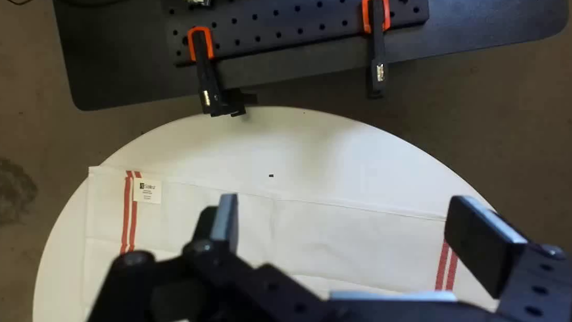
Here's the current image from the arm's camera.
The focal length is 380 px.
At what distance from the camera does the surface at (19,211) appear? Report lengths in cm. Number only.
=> 165.3
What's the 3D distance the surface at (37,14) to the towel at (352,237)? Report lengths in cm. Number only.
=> 158.2
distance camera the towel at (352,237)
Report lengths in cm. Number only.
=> 60.1
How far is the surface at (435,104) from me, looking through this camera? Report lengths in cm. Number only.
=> 124.0
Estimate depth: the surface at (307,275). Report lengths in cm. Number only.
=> 61.9
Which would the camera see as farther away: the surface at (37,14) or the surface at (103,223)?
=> surface at (37,14)
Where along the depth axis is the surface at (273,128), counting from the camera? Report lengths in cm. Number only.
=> 59.7
